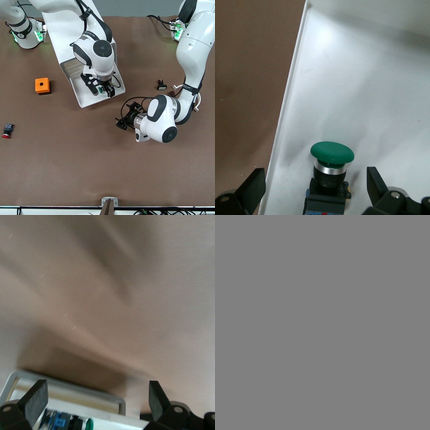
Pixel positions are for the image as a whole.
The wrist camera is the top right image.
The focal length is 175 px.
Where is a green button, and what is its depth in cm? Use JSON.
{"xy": [332, 155], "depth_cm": 14.6}
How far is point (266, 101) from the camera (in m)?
0.247
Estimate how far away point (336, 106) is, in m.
0.174
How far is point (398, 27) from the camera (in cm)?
16.7
